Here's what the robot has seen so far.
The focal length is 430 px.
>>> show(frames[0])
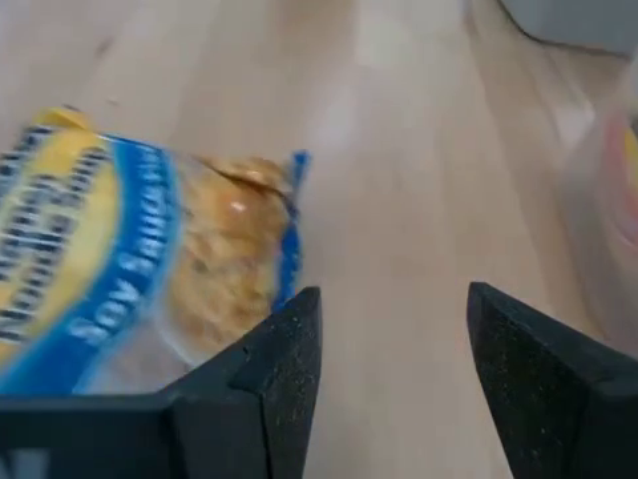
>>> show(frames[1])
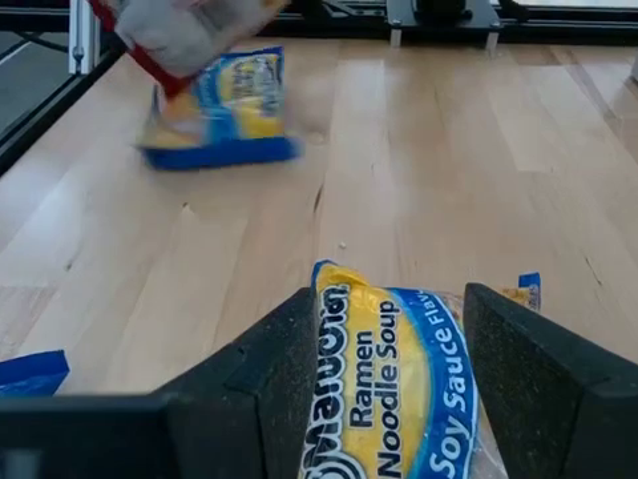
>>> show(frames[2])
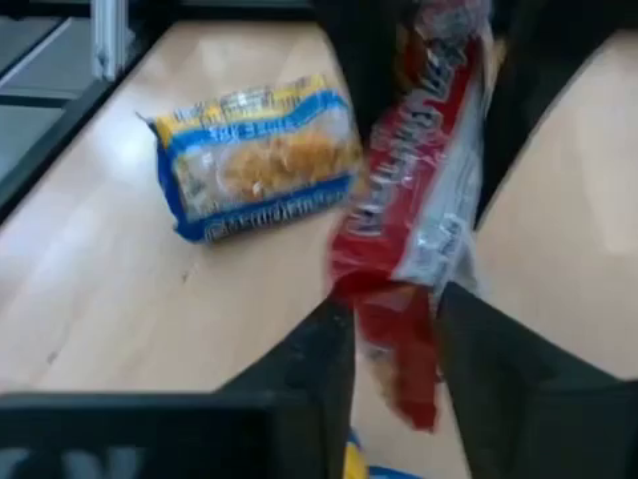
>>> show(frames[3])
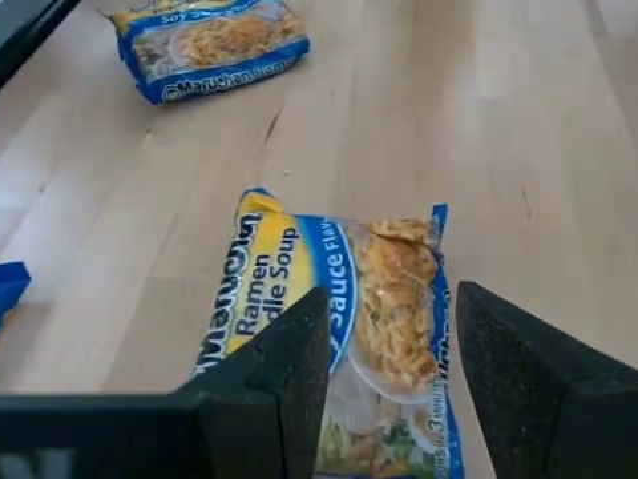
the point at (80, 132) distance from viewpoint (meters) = 0.319
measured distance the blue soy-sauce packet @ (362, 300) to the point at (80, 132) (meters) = 0.254
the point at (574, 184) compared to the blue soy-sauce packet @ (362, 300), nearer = blue soy-sauce packet @ (362, 300)
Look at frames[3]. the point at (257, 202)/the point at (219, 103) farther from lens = point at (219, 103)
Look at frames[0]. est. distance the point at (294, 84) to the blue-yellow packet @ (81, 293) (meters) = 0.178
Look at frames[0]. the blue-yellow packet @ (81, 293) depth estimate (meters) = 0.127
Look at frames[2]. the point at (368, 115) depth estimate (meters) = 0.126
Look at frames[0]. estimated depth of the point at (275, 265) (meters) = 0.159
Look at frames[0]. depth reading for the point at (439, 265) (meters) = 0.200
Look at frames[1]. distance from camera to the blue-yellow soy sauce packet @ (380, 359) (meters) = 0.167
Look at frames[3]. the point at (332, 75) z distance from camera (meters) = 0.331
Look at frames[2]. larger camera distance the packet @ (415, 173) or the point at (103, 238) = point at (103, 238)
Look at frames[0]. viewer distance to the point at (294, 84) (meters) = 0.258
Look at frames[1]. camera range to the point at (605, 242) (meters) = 0.255
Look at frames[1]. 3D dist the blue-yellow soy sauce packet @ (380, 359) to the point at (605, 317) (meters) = 0.137
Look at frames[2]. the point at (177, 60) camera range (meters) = 0.407
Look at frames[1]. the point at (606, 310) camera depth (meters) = 0.221
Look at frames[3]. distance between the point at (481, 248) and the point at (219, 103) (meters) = 0.214
